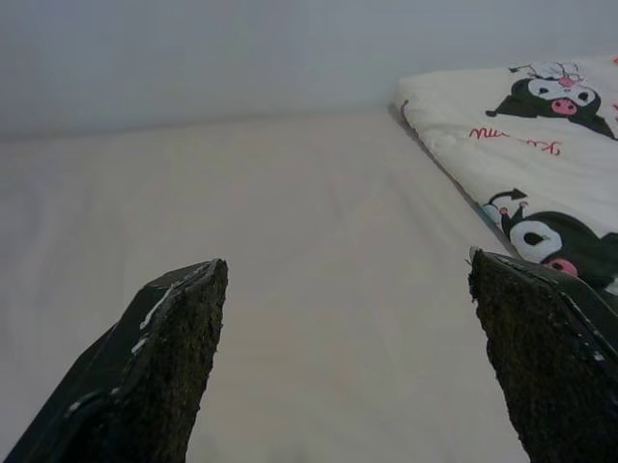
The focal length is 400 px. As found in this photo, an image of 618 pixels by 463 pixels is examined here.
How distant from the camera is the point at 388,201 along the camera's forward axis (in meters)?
0.621

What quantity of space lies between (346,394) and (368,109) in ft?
2.121

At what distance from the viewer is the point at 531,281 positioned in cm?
7.9

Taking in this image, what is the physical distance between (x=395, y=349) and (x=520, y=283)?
0.369m

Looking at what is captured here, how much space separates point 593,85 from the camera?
73.3 centimetres

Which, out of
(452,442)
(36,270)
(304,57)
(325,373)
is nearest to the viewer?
(452,442)

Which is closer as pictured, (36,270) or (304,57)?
(36,270)

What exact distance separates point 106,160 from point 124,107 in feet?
0.423

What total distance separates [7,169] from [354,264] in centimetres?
76.3

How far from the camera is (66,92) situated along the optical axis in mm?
816

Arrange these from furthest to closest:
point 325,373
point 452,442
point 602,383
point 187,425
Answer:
point 325,373, point 452,442, point 187,425, point 602,383

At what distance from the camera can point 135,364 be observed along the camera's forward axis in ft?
0.199

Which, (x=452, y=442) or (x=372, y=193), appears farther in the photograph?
(x=372, y=193)

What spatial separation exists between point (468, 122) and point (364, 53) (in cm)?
26.9

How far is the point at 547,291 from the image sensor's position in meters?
0.072

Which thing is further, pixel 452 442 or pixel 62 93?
pixel 62 93

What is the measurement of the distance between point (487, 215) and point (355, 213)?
0.628 ft

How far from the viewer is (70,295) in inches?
20.39

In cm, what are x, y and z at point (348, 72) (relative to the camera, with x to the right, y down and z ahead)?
(7.8, -33.6, 83.1)

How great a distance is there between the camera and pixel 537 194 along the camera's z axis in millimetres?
524

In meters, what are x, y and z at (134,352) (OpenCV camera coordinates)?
(-0.028, 0.019, 0.062)

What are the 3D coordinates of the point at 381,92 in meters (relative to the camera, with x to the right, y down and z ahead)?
(0.155, -0.307, 0.864)

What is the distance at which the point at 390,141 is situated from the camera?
766mm
